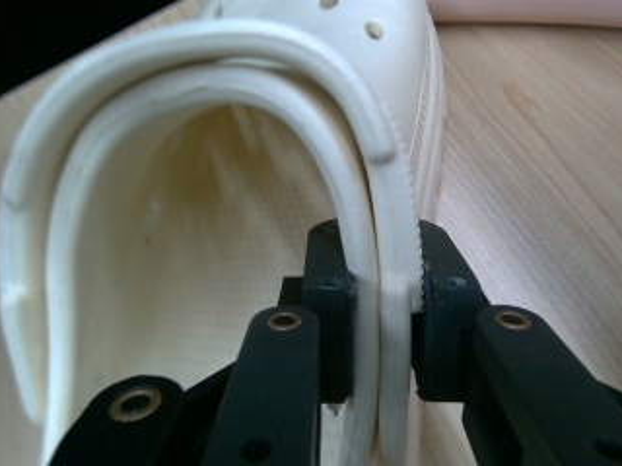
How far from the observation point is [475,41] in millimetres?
189

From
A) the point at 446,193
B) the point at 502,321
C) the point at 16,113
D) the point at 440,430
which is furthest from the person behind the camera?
the point at 16,113

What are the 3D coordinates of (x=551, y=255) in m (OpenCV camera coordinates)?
(0.085, 0.008, 0.144)

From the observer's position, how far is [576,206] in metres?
0.148

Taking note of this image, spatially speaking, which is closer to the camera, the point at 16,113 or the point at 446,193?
the point at 446,193

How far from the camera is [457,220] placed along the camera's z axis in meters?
0.158

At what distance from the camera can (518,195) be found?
15.6 cm

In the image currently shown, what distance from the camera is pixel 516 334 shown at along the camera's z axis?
0.063 m

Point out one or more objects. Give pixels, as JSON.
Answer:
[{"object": "clog", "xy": [170, 241]}]

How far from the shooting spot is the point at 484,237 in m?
0.153

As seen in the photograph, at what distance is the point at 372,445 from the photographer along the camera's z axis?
0.081m

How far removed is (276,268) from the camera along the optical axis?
171 mm

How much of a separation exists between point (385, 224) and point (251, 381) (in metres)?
0.035

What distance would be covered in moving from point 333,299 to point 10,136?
247 mm

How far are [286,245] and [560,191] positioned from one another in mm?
108

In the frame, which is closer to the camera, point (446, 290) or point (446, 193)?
point (446, 290)

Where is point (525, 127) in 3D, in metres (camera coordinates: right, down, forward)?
(0.088, -0.043, 0.166)

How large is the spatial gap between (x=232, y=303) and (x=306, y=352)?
11.1 centimetres
